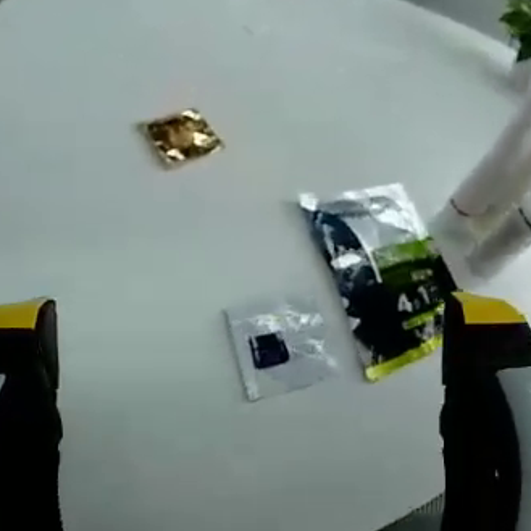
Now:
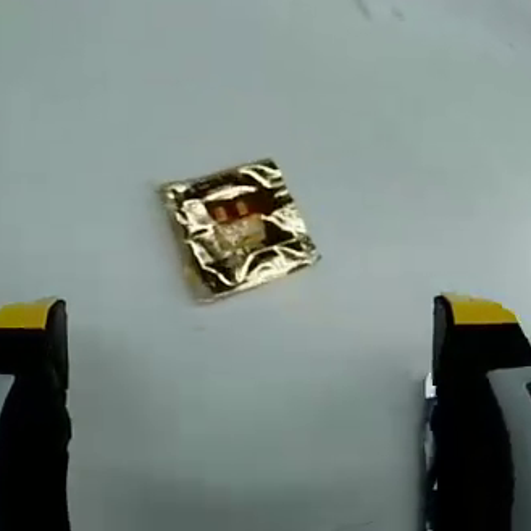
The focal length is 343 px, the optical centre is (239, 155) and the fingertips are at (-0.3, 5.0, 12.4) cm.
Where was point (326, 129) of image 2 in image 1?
[224, 96]
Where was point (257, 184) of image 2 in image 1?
[191, 119]
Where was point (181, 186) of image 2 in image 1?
[148, 121]
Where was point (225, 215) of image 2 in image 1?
[174, 132]
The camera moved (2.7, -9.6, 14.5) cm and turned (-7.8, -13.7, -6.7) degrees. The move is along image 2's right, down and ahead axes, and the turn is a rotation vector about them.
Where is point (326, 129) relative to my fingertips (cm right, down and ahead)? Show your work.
Same point in image 1: (224, 96)
Lens distortion: small
Without the rotation = (224, 96) rotated by (7.8, 13.7, 6.7) degrees = (318, 48)
Parallax in y = 48 − 129 = -81 px
Pixels from centre = 48 − 155 = -107 px
Depth = (focal length × move down − pixels from centre × move ahead) ÷ parallax = (343 × (-9.6) − (-107) × 14.5) ÷ (-81) = (-3292.8 − (-1551.5)) ÷ (-81) = -1741.3 ÷ (-81) = 21.5 cm
Right of the camera ≈ 5.6 cm
Down from the camera ≈ -1.7 cm
From the fingertips = (right, down, depth) − fingertips = (5.6, -1.7, 21.5) − (-0.3, 5.0, 12.4) = (5.9, -6.7, 9.1) cm
Between the fingers? no
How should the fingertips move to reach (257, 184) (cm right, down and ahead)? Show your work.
Same point in image 1: (191, 119)
Lens distortion: small
Without the rotation = (191, 119) rotated by (7.8, 13.7, 6.7) degrees = (281, 70)
Parallax in y = 70 − 184 = -114 px
Pixels from centre = 70 − 155 = -85 px
Depth = (focal length × move down − pixels from centre × move ahead) ÷ parallax = (343 × (-9.6) − (-85) × 14.5) ÷ (-114) = (-3292.8 − (-1232.5)) ÷ (-114) = -2060.3 ÷ (-114) = 18.1 cm
Right of the camera = (x − centre x) × depth ÷ focal length = (257 − 239) × 18.1 ÷ 343 = 0.9 cm
Down from the camera = (y − centre y) × depth ÷ focal length = (184 − 155) × 18.1 ÷ 343 = 1.5 cm
From the fingertips = (right, down, depth) − fingertips = (0.9, 1.5, 18.1) − (-0.3, 5.0, 12.4) = (1.2, -3.5, 5.7) cm
Between the fingers? no
